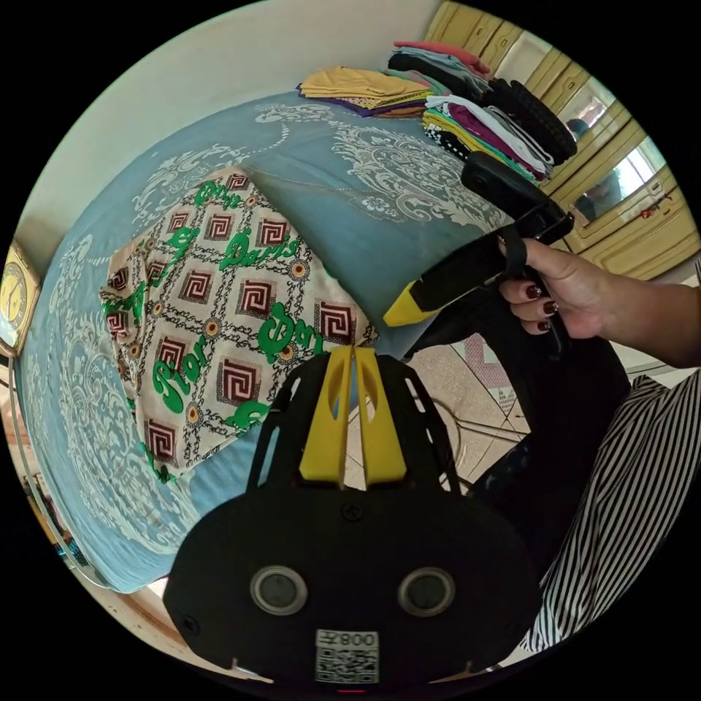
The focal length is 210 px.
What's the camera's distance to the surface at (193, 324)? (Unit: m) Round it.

About 0.24 metres.

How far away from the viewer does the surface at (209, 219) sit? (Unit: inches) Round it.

Close to 11 inches.

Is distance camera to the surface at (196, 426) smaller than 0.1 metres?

no

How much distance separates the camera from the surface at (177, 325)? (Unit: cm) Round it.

It's 24 centimetres away.

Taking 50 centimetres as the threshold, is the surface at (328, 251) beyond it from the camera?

no

